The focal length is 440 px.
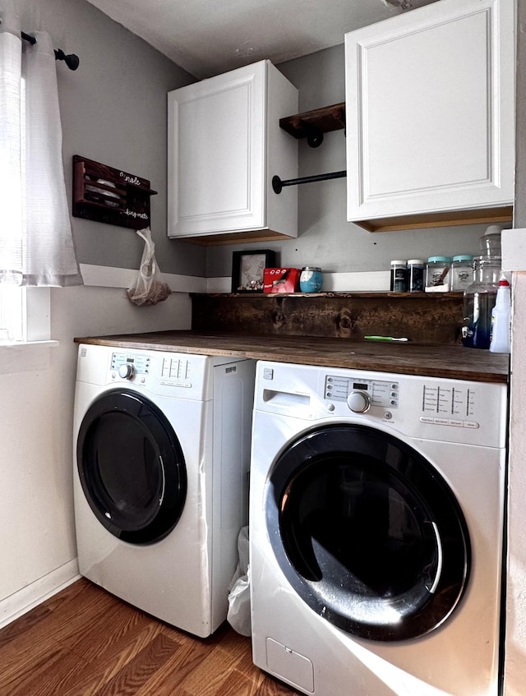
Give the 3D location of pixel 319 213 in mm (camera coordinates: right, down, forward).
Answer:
(270, -647, 2100)

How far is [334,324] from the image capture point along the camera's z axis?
199cm

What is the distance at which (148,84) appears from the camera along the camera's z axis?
207 cm

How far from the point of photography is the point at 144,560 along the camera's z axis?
1563 millimetres

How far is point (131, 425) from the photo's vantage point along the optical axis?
1558 mm

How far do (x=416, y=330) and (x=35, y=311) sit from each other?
1493 millimetres

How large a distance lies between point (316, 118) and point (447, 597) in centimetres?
182

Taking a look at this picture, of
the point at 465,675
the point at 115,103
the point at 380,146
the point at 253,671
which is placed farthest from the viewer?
the point at 115,103

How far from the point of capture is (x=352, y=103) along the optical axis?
165 centimetres

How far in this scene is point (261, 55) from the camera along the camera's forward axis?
82.7 inches

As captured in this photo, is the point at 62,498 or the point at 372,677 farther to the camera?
the point at 62,498

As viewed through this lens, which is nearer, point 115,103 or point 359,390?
point 359,390

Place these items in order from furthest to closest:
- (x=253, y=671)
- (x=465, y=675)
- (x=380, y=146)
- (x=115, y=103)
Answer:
1. (x=115, y=103)
2. (x=380, y=146)
3. (x=253, y=671)
4. (x=465, y=675)

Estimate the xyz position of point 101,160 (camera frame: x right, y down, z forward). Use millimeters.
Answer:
(-688, -798, 1863)

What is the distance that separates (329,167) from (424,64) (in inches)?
23.9

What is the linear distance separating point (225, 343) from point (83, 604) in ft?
3.73

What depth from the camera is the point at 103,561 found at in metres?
1.69

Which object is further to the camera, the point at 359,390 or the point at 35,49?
the point at 35,49

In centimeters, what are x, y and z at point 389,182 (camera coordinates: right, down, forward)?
(46, -61, 161)

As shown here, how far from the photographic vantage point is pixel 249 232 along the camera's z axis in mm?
2092

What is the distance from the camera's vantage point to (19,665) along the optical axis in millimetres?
1381

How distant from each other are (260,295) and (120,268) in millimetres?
661

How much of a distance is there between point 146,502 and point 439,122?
1.67 m
